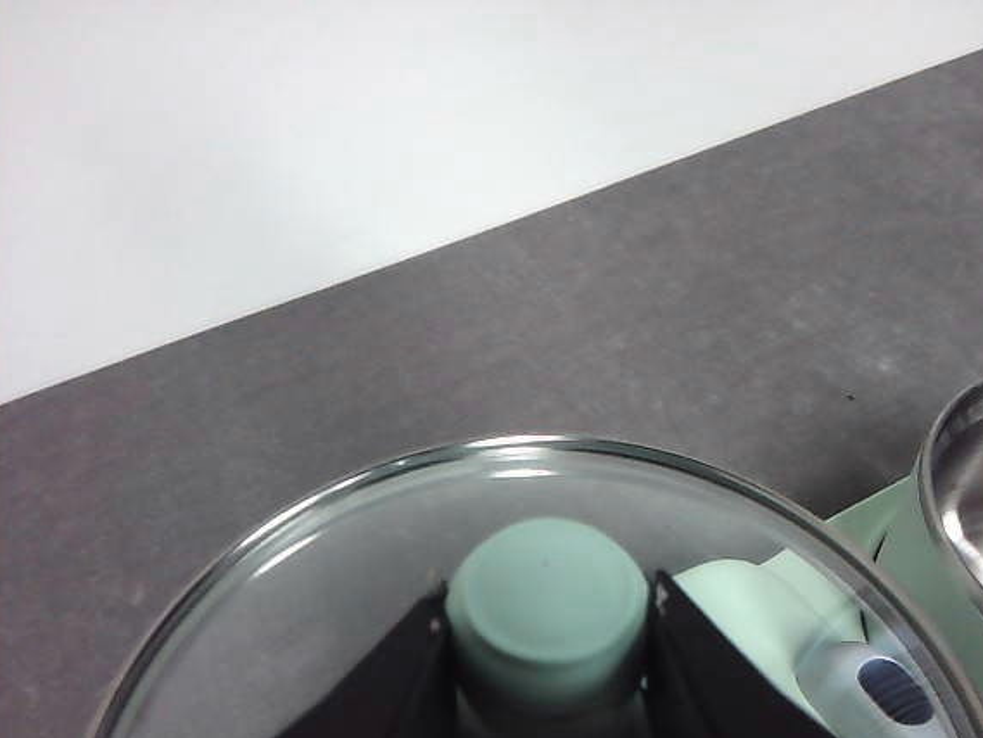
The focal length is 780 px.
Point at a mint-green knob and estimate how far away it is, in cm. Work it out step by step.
Pixel: (546, 600)
Endpoints: (547, 519), (547, 716)
Size in pixels = 716 - 519 = 197 px
Physical size ≈ 2.8 cm
Depth = focal length × physical size / size in pixels = 780 × 2.8 / 197 = 11.1 cm
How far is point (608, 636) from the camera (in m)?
0.10
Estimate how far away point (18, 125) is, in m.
0.43
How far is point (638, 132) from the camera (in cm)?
65.3
